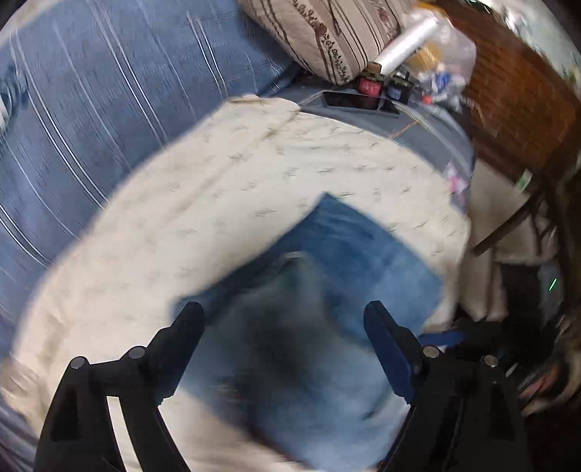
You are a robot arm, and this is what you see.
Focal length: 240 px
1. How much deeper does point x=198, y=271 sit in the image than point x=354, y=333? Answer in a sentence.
The depth gap between point x=354, y=333 and the farther point x=198, y=271 is 1.8 inches.
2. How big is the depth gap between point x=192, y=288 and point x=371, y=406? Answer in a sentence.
From the viewpoint, point x=192, y=288 is farther than point x=371, y=406 by approximately 2.9 inches.
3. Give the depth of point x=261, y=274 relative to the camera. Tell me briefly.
The photo places point x=261, y=274 at a depth of 10.1 inches.
